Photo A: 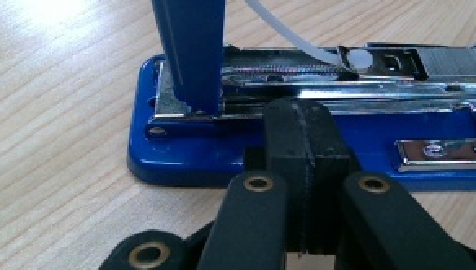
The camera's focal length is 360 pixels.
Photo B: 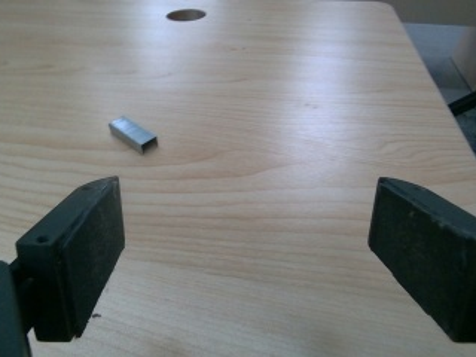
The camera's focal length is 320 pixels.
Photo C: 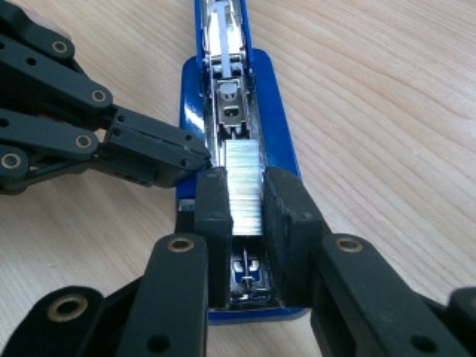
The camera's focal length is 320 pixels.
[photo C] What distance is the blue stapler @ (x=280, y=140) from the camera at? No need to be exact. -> It's 6 in away.
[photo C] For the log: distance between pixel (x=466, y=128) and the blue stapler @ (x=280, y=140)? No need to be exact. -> I get 4 in.
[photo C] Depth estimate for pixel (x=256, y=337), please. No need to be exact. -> About 5 in from the camera.
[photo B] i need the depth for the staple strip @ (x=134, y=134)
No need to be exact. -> It's about 8 in away.
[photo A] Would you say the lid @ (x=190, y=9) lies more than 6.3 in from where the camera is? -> No
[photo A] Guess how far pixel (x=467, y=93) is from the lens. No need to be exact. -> Roughly 4 in.
